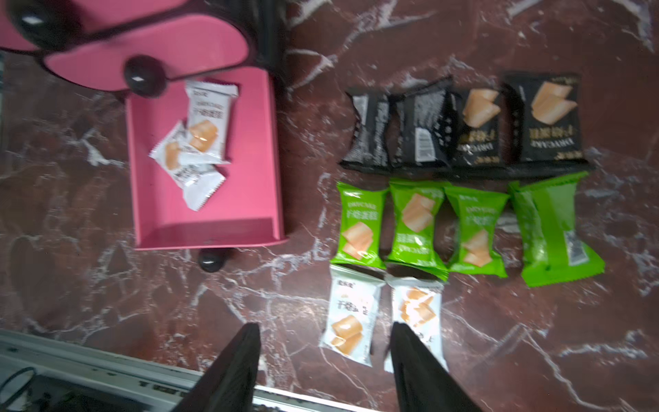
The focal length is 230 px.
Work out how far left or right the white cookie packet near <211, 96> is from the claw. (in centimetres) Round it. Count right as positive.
-12

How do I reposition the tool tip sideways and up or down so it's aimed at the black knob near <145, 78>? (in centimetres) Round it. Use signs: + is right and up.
(-14, 9)

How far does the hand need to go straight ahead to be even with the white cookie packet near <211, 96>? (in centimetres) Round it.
21

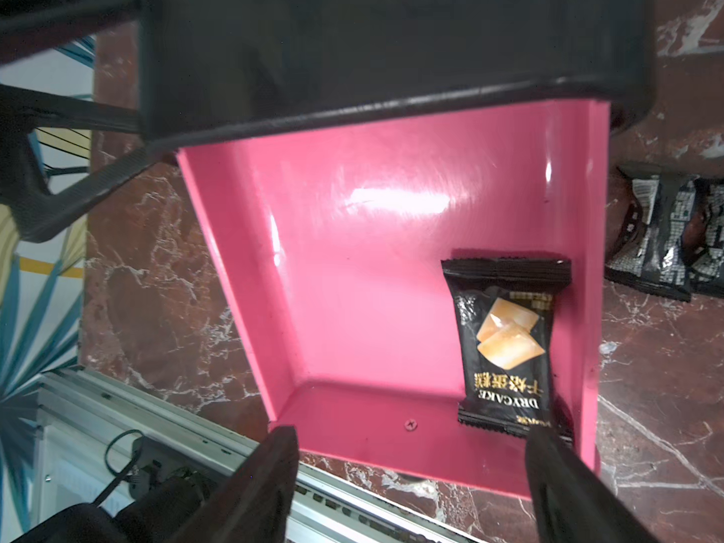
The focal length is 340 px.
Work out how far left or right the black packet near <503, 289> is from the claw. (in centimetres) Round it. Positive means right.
4

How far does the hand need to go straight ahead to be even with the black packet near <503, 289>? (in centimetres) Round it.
6

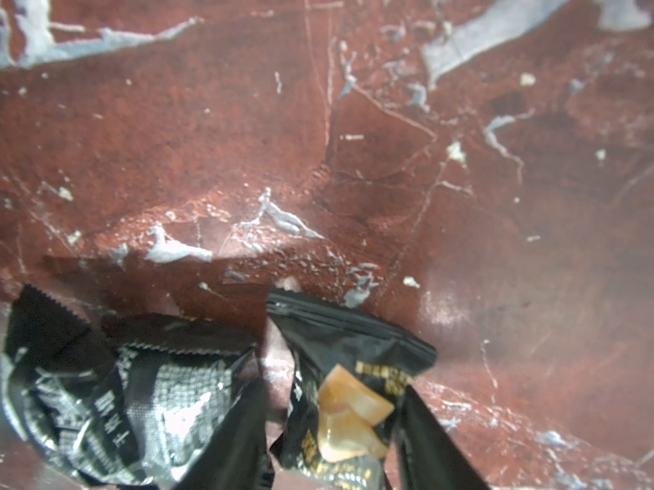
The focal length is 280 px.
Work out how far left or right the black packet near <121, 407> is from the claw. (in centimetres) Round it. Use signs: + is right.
-7

